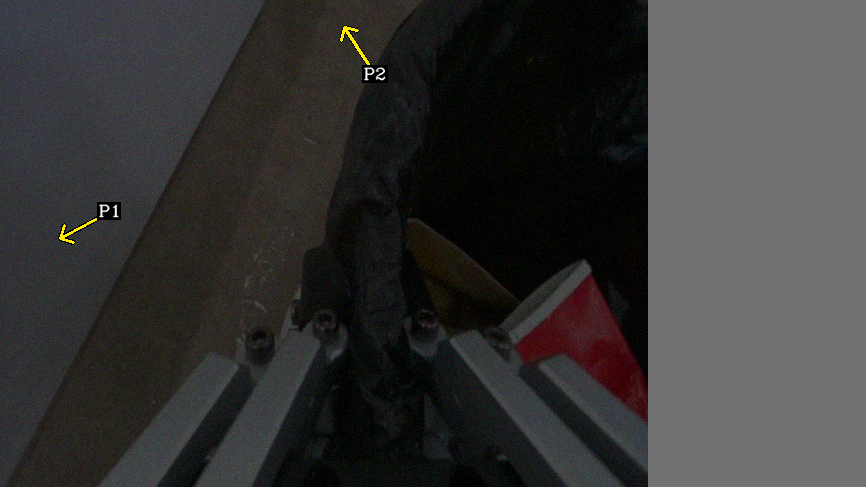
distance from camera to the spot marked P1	0.397 m
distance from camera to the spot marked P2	0.820 m
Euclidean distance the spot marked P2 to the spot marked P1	0.692 m
